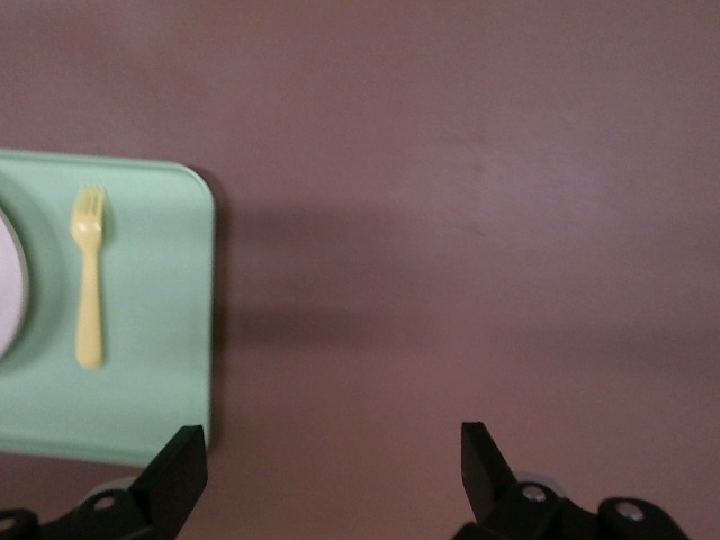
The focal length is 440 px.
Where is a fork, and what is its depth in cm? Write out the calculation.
Position in the image: (88, 276)
Opposite edges: (86, 368), (87, 185)
Size in the image = sqrt((87 - 86)**2 + (368 - 185)**2) = 183 px
Actual size ~ 16.2 cm
Distance = focal length * actual size / size in the image = 440 * 16.2 / 183 = 39.0 cm
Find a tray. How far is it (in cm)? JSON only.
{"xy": [147, 338], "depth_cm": 38.4}
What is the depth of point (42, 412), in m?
0.401
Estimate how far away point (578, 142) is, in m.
0.334
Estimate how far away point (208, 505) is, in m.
0.403
